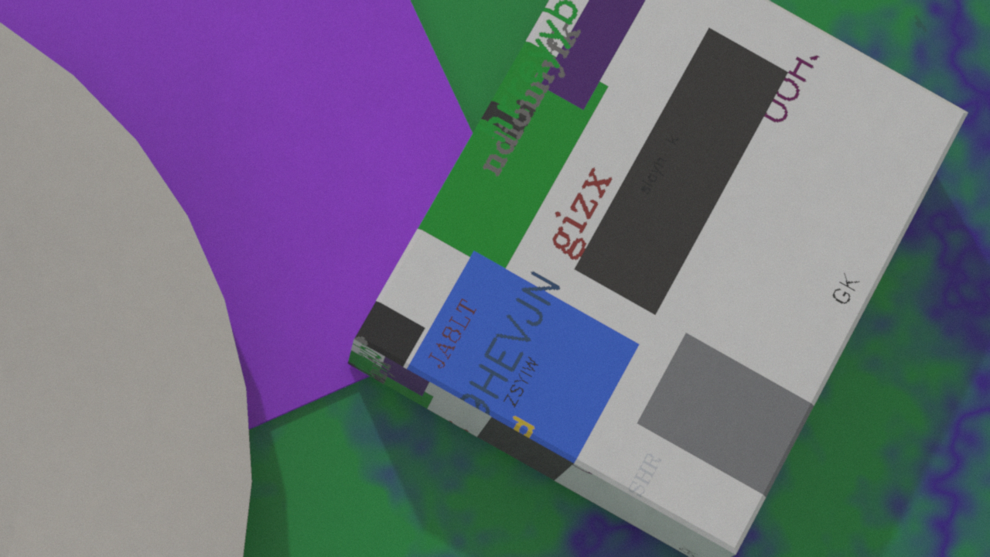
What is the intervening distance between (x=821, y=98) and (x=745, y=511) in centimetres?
7.5

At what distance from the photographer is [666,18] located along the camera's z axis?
16.98 inches

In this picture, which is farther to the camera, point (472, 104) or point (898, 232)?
point (472, 104)

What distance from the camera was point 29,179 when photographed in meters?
0.43

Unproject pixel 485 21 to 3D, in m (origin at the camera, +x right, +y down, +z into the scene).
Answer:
(-0.002, -0.048, 0.459)

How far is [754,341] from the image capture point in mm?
422

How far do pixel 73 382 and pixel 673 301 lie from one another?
10.6 cm

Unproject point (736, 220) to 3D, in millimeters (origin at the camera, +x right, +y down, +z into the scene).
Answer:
(42, -10, 425)

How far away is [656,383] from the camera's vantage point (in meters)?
0.42

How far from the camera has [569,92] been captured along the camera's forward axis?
42.7 cm

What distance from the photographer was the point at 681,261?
1.388 ft

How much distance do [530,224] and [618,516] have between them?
0.191 ft

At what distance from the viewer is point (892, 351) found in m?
0.46

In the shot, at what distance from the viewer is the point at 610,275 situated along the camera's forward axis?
0.42 meters

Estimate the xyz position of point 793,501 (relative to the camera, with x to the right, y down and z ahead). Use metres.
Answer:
(0.055, 0.041, 0.448)

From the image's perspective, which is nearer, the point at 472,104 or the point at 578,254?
the point at 578,254

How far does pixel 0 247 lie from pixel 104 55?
4.3 centimetres

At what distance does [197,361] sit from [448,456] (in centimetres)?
5.0

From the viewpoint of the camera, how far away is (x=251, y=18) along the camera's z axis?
17.84 inches

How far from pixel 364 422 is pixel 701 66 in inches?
3.47
